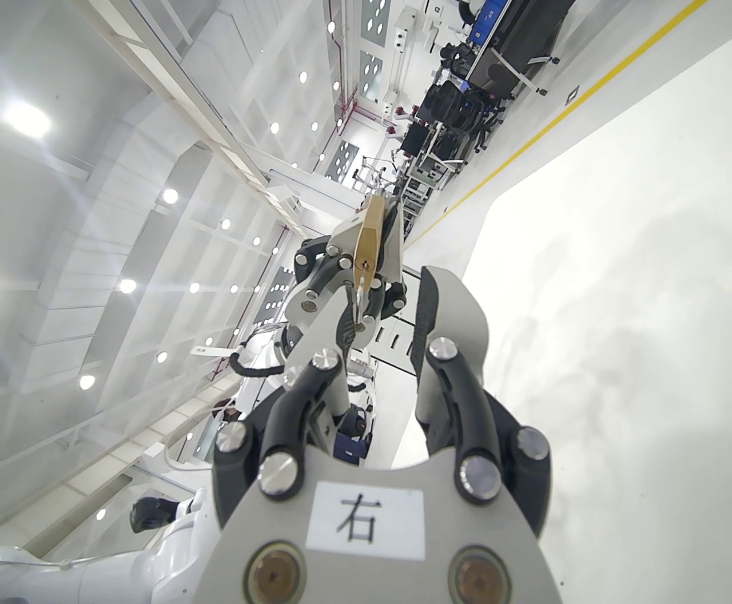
Does point column 422, row 157 lie farther from the camera than point column 508, row 120? Reply YES or NO.
YES
I need to know if point column 446, row 109 is closer than 8.9 m to the camera. Reply YES or NO.
YES
Which is nearer in depth, point column 541, row 255 or point column 80, row 199?
point column 541, row 255
